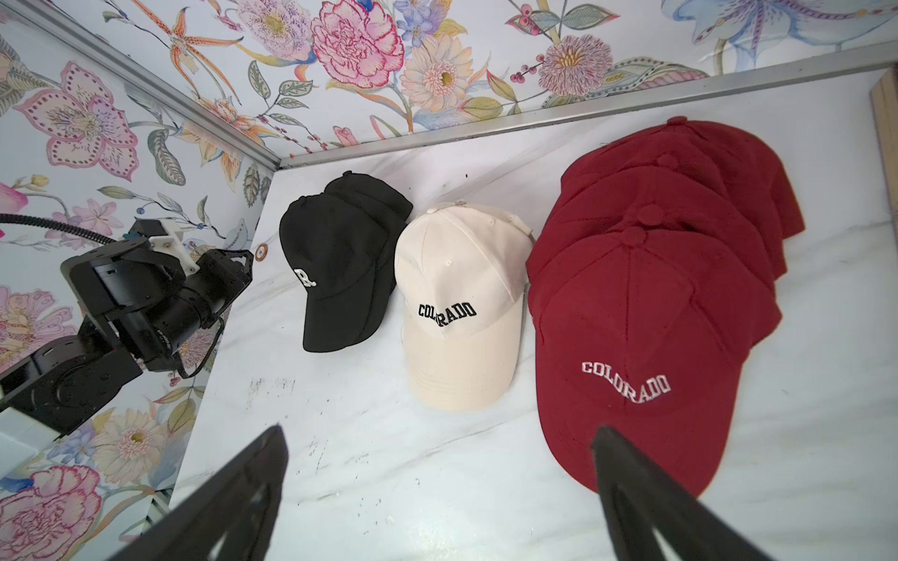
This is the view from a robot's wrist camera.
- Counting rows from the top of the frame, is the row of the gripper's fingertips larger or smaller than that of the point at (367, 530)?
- smaller
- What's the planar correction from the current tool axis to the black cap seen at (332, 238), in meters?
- left: 0.170 m, down: 0.092 m
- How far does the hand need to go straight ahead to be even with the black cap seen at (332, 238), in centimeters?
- 39.5 cm
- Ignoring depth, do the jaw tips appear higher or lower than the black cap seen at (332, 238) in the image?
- lower
